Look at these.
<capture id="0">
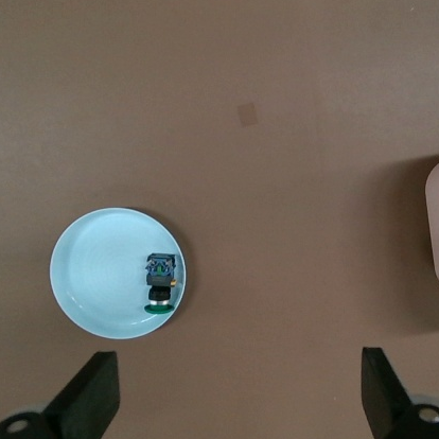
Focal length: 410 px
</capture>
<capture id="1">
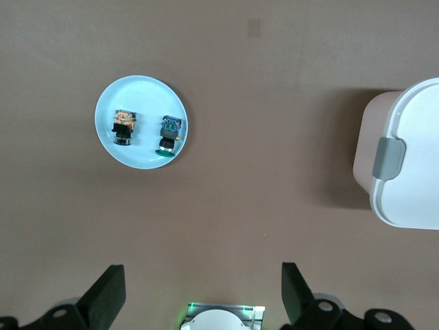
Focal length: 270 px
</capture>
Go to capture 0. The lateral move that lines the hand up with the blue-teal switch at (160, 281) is 13.5 cm to the left.
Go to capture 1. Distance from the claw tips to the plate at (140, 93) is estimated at 43.9 cm.
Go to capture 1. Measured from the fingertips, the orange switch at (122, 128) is 41.8 cm away.
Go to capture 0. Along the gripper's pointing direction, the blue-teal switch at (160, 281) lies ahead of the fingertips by 37.9 cm.
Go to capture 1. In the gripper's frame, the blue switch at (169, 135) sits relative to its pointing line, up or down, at 9.5 cm up.
